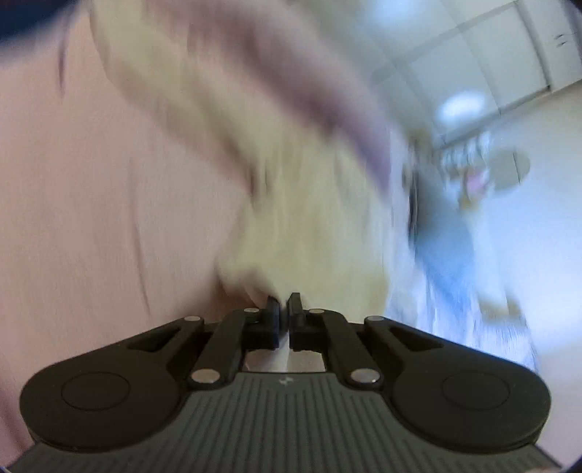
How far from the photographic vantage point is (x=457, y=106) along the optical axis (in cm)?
167.8

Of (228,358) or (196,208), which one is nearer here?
(228,358)

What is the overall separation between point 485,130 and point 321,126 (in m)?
2.009

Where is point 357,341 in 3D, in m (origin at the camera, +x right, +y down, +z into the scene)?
(0.021, 0.033, 0.079)

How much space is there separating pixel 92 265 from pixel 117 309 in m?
0.039

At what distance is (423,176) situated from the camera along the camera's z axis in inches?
34.77

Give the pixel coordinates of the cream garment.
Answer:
[309,203]

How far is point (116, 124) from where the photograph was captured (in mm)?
225

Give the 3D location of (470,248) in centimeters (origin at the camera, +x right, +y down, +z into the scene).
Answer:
(64.3, 4.4, 82.2)

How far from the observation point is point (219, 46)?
36.6 cm

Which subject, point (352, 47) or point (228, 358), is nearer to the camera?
point (228, 358)

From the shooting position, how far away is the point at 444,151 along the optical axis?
6.028 feet

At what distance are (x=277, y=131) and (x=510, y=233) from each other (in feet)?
5.240

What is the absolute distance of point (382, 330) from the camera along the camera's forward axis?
0.085 meters

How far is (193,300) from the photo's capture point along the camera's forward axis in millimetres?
231

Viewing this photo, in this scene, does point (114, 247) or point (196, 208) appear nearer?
point (114, 247)

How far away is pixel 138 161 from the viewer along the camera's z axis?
23.7cm

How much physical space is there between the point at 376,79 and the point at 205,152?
1.818 m
